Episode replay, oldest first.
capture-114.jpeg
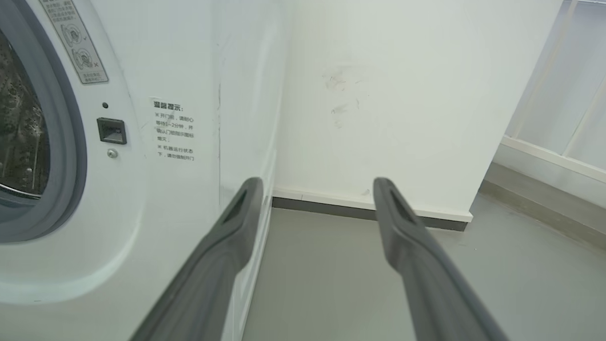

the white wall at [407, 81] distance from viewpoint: 80.2 centimeters
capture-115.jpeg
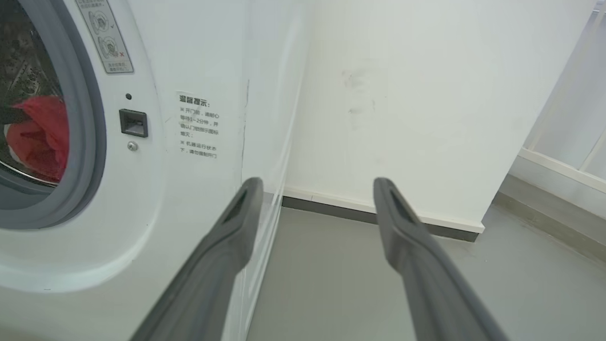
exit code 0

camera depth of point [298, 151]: 92.0 centimeters
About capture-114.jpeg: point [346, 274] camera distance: 77.9 centimeters
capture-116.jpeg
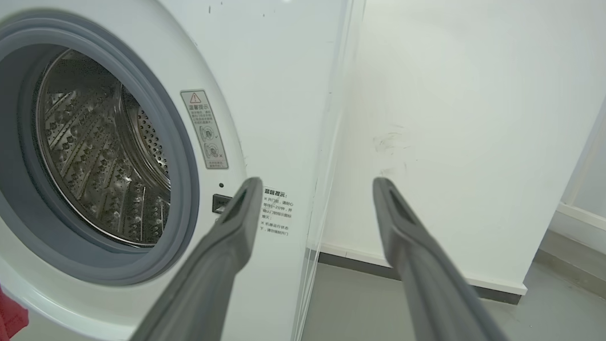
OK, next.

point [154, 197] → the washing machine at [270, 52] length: 62.1 centimeters
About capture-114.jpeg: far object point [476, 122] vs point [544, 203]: point [544, 203]
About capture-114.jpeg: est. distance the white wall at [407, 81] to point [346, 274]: 57.5 centimeters
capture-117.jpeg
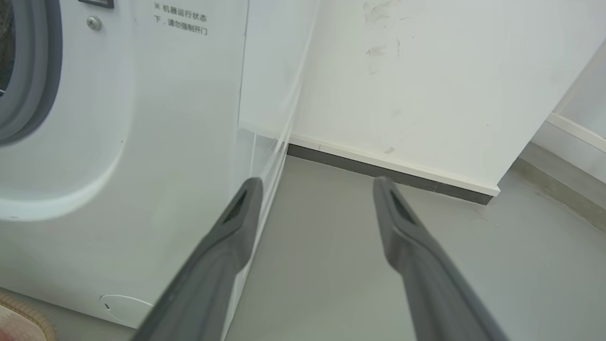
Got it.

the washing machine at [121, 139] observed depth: 21.6 centimeters
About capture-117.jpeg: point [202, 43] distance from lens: 16.1 centimeters
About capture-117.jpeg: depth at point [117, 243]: 29.2 centimeters
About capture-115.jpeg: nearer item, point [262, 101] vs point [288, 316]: point [262, 101]
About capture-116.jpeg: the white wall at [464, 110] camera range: 79.1 centimeters
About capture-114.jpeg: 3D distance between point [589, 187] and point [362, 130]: 122.2 centimeters
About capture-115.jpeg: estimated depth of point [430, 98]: 79.5 centimeters
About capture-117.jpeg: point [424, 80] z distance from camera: 75.3 centimeters
